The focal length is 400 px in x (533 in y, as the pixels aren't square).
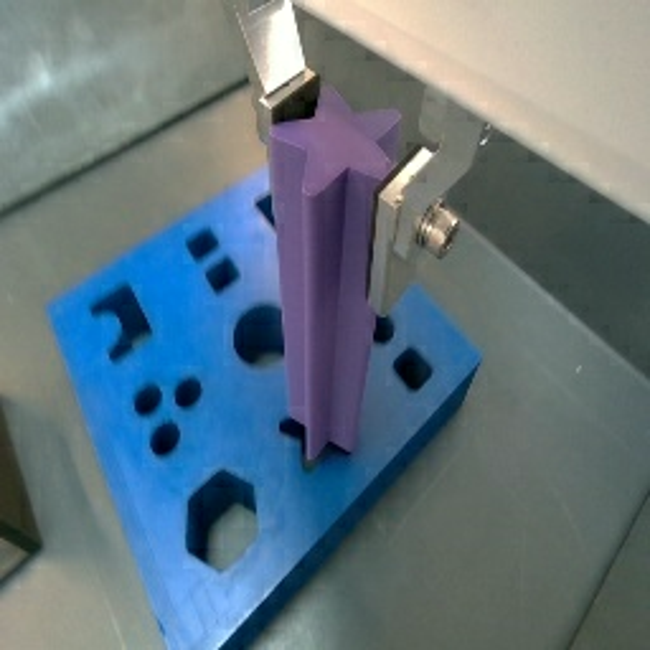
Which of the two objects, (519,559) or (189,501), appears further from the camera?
(519,559)

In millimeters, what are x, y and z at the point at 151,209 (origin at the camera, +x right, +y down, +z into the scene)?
(-175, -91, 414)

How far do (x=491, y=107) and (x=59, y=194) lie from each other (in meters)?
0.478

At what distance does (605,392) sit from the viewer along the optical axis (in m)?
0.311

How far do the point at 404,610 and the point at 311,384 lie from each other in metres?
0.147

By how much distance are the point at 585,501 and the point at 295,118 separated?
0.913 feet

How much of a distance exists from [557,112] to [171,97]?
0.501m

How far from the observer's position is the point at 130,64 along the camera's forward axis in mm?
460

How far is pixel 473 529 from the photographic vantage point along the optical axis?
0.867 ft

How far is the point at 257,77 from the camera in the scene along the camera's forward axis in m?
0.123

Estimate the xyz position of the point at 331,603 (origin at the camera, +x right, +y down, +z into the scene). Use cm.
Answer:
(0.8, 13.0, 24.5)

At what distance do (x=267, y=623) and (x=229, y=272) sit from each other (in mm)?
192

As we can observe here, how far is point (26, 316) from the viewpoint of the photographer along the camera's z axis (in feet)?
1.155

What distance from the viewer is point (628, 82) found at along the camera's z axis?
0.064m

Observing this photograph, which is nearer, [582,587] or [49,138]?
[582,587]

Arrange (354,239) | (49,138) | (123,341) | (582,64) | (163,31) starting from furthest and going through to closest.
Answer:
(163,31) > (49,138) > (123,341) > (354,239) > (582,64)

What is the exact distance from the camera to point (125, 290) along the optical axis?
0.307 m

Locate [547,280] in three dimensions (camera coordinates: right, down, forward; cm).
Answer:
(20.4, -3.0, 35.0)

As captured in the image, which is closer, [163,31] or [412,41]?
[412,41]

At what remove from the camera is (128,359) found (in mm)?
272

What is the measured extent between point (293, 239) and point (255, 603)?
0.479 ft

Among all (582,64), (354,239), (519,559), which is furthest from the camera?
(519,559)

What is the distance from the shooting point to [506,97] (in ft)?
0.248
